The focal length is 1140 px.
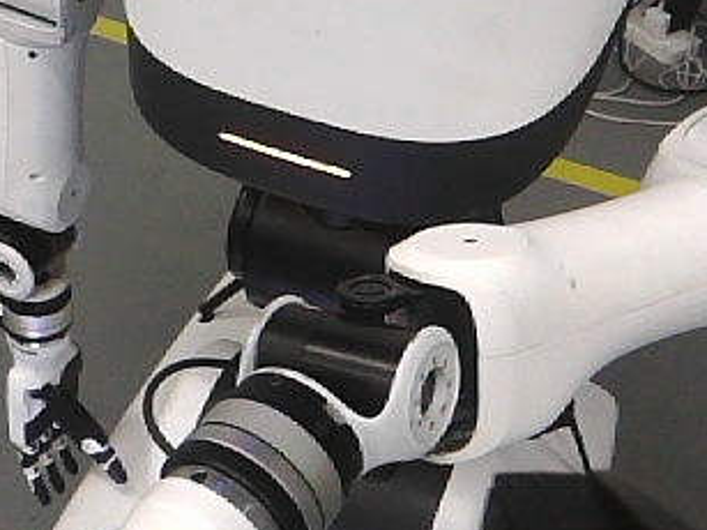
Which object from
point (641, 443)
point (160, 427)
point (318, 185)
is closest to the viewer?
point (318, 185)

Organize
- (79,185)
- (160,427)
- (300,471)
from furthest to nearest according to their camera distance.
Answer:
(160,427)
(79,185)
(300,471)

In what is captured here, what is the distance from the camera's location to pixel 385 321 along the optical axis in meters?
0.449

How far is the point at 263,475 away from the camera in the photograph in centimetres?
40.1

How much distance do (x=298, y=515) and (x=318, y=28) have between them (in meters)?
0.241

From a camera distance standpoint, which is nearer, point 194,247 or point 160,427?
point 160,427

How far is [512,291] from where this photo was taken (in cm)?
47.0

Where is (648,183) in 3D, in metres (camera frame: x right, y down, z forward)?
(0.145, -0.041, 0.586)

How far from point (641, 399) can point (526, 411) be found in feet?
3.744

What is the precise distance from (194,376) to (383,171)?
441 mm

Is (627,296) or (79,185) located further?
(79,185)

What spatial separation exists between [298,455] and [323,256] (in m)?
0.335

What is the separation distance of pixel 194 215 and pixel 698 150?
1.254m

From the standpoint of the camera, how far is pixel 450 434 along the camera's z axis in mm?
480

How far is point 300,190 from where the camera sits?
1.992 ft

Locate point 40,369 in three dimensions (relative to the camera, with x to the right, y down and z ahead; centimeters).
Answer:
(-26.8, 9.0, 95.5)

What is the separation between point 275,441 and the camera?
407 millimetres

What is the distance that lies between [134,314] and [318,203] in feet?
3.413

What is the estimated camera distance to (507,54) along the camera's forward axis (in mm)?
536

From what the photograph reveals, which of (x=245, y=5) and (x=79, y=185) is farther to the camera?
(x=79, y=185)

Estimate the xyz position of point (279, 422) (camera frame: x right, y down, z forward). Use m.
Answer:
(-0.027, 0.057, 0.412)

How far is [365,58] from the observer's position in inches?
21.28

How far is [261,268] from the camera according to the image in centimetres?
75.3
